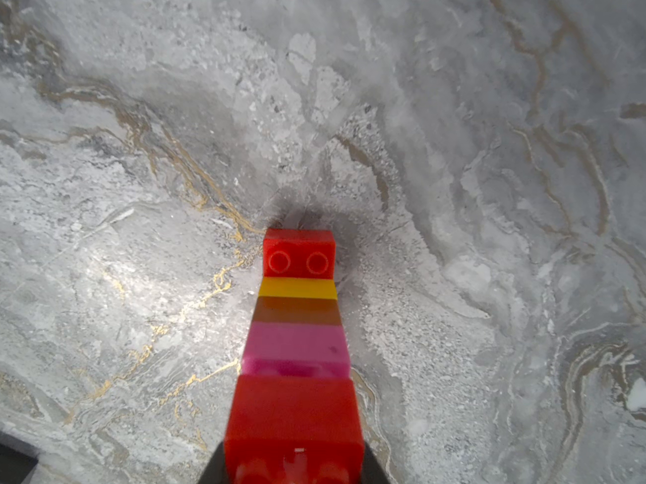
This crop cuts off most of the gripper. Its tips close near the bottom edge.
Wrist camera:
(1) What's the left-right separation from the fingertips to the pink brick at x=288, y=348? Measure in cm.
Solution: Left by 0.3 cm
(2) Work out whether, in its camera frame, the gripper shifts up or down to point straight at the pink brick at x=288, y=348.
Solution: Up
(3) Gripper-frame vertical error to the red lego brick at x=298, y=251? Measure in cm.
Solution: Up by 3.2 cm
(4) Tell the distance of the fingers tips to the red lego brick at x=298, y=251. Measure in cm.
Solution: 7.4 cm
